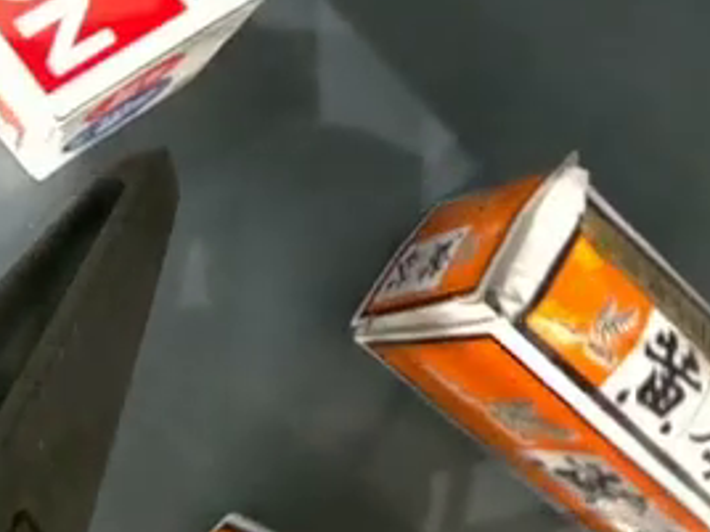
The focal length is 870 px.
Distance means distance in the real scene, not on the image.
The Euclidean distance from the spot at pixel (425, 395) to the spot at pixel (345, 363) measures 1.8 cm.
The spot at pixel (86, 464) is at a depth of 9.7 cm.
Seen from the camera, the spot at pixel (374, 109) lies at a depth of 18.5 cm.
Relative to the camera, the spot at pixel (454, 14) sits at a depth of 19.5 cm.
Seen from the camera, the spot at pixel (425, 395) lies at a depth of 17.4 cm.
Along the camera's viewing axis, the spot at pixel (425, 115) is 19.0 cm out.
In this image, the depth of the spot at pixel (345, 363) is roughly 18.1 cm.
